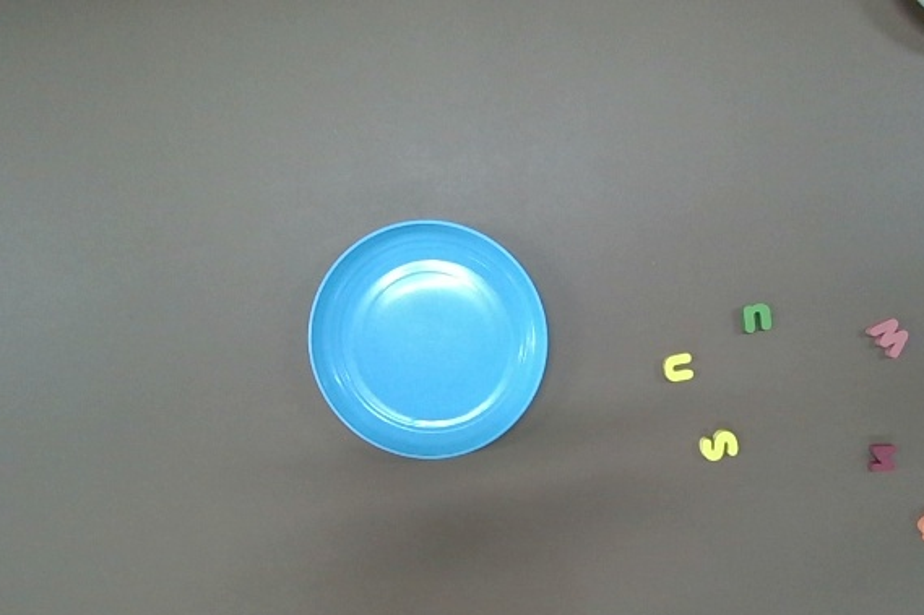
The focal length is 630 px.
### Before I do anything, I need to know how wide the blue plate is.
It measures about 197 mm.

